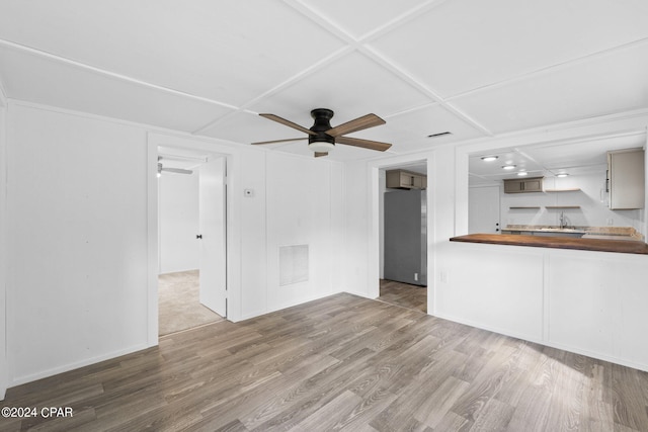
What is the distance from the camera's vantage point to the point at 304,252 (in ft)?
14.8

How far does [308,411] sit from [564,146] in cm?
441

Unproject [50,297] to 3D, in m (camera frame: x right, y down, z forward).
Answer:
(-2.38, 0.71, 2.49)

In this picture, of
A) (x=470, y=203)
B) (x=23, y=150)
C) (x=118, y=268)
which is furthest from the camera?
(x=470, y=203)

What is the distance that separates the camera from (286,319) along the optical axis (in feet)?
12.4

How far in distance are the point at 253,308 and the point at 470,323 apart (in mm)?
2767

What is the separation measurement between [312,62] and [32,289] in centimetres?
293

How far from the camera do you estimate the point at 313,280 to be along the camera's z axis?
464 cm

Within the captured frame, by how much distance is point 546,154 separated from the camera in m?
4.29

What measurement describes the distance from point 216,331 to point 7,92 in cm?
283

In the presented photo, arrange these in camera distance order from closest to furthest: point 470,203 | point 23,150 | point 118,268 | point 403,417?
point 403,417, point 23,150, point 118,268, point 470,203

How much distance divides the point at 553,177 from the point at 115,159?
8172mm

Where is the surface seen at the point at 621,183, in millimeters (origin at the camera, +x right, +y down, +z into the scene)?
(3869, -422, 3730)

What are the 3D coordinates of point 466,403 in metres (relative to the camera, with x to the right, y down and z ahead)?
(1.03, 1.36, 2.07)

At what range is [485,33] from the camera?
1451 millimetres

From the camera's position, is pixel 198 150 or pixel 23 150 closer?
pixel 23 150

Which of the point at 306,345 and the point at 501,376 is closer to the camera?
the point at 501,376

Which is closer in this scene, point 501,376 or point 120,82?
point 120,82

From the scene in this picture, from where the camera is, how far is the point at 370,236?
465 centimetres

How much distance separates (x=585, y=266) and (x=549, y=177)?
4795mm

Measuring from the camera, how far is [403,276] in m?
5.58

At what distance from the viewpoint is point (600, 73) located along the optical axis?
6.03 feet

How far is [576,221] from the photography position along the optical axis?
635 cm
